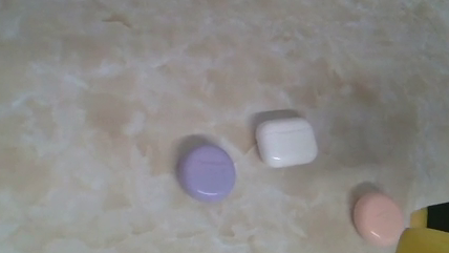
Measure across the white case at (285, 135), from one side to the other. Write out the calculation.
Physical span ≈ 4.2 cm
Opposite edges: (283, 119), (290, 165)
Apparent span = √((290 - 283)² + (165 - 119)²) = 47 px
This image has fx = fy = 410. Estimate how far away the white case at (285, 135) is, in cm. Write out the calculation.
Depth = focal length · physical span / apparent span = 410 · 4.2 / 47 = 36.6 cm
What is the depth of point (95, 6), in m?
0.40
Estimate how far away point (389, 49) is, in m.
0.50
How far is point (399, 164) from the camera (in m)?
0.43
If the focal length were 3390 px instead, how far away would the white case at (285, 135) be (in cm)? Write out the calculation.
Depth = focal length · physical span / apparent span = 3390 · 4.2 / 47 = 302.9 cm
